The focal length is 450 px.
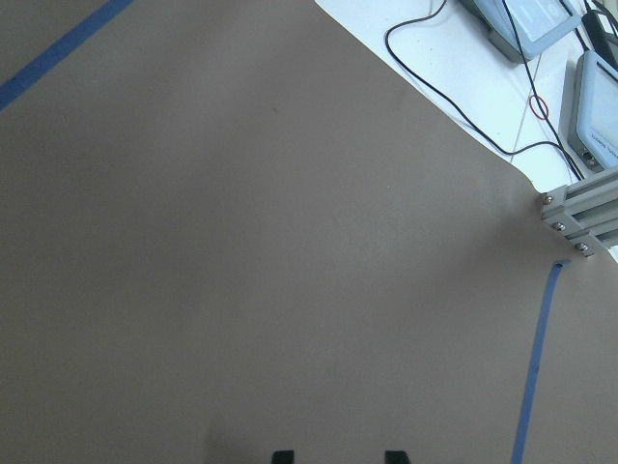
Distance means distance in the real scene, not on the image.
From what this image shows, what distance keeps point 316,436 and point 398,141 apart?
22.9 cm

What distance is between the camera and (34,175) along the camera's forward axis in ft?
0.766

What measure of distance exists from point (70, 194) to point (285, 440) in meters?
0.177

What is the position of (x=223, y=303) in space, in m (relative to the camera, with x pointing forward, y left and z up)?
(0.258, 0.049, -0.039)

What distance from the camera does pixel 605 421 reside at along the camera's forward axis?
37.2 centimetres

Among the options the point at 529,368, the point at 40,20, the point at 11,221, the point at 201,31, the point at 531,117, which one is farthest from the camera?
the point at 531,117

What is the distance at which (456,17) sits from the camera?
64.8cm

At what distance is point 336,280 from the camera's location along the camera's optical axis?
0.297 metres

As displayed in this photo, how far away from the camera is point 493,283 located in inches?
14.27

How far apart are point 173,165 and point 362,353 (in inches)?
6.54

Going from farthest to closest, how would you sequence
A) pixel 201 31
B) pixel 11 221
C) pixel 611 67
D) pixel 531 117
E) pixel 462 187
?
1. pixel 611 67
2. pixel 531 117
3. pixel 462 187
4. pixel 201 31
5. pixel 11 221

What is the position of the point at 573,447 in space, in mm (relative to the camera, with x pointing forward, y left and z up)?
(346, -204, -164)

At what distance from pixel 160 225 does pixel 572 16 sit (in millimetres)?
803

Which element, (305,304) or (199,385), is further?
(305,304)

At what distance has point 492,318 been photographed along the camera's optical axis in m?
0.350

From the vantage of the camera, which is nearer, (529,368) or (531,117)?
(529,368)

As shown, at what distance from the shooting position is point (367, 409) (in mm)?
278

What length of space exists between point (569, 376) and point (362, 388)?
0.663ft

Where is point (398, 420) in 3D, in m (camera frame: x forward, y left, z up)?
(0.285, -0.056, -0.117)

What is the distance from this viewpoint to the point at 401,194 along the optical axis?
1.138ft

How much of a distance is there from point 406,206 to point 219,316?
16.9 cm

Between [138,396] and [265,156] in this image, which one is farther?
[265,156]

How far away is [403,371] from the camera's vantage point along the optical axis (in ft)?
0.977
